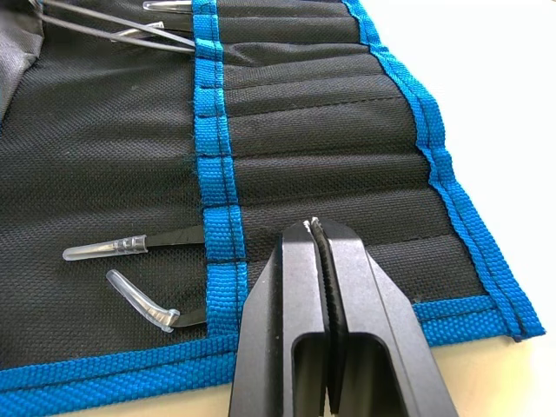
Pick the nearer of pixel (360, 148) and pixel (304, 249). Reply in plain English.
It's pixel (304, 249).
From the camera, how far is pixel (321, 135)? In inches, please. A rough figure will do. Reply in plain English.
Depth: 5 inches.
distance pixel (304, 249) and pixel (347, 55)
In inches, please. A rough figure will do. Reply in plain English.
That's roughly 5 inches.
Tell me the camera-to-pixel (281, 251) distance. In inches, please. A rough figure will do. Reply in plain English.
3 inches, roughly.
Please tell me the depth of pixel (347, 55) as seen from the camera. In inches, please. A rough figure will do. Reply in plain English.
It's roughly 6 inches from the lens.
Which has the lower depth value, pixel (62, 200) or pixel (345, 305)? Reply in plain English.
It looks like pixel (345, 305) is nearer.
